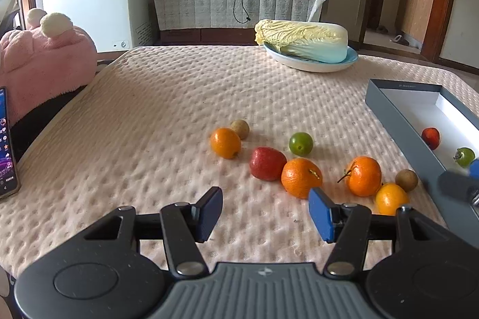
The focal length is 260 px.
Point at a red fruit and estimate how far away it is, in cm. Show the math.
Location: (267, 163)
Edges: (262, 179), (272, 148)
Size in pixels = √((272 - 262)² + (179 - 148)²) = 33 px
Actual size ≈ 3.2 cm
Depth = focal length × actual size / size in pixels = 260 × 3.2 / 33 = 25.2 cm
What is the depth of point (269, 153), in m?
0.243
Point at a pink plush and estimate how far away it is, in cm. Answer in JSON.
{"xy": [68, 55], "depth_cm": 30.4}
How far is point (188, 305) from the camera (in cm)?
4.6
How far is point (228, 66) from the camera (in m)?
0.475
